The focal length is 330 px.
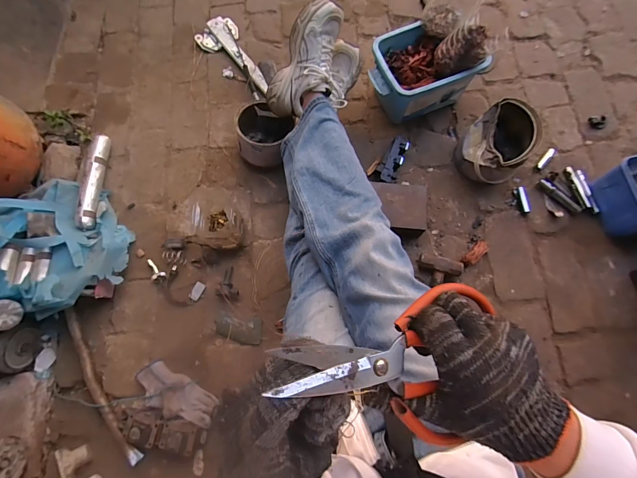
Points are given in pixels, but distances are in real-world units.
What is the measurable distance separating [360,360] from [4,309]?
2.800 feet

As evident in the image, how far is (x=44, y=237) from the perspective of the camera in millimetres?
800

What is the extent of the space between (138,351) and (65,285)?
0.748ft

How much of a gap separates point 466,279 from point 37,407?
1071mm

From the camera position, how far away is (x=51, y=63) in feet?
3.337

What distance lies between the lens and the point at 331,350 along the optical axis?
0.231 m

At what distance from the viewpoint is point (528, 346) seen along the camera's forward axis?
9.67 inches

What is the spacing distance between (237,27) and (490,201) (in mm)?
892

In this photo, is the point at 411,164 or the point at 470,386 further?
the point at 411,164

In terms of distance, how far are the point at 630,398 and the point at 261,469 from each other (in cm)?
96.2

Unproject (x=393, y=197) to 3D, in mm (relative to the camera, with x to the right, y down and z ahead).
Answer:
(184, -102, 809)

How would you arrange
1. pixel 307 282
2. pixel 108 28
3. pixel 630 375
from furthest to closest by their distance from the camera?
pixel 108 28
pixel 630 375
pixel 307 282

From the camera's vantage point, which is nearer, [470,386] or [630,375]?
[470,386]

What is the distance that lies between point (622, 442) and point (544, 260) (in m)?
0.662

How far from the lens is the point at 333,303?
0.586 m

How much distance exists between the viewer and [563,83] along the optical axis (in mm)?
883

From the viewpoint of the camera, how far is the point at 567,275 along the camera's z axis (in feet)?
2.577

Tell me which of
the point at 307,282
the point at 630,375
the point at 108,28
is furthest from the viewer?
the point at 108,28

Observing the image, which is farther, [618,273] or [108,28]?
[108,28]

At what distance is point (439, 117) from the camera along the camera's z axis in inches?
35.90

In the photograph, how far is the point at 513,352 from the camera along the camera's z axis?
0.764 ft

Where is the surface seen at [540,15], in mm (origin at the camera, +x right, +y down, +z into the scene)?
(632, -636, 939)

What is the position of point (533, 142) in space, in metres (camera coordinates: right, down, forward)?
(0.476, -0.214, 0.733)
